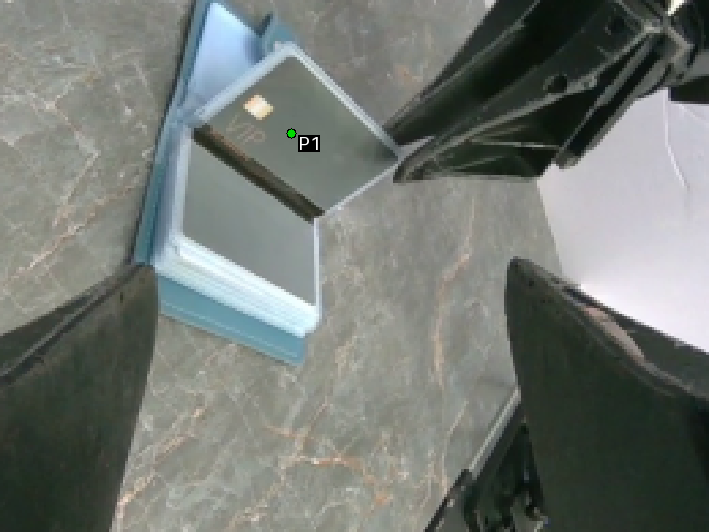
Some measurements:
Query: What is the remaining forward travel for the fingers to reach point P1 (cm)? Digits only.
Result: 12.5
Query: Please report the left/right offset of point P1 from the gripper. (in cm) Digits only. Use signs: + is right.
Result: -1.7
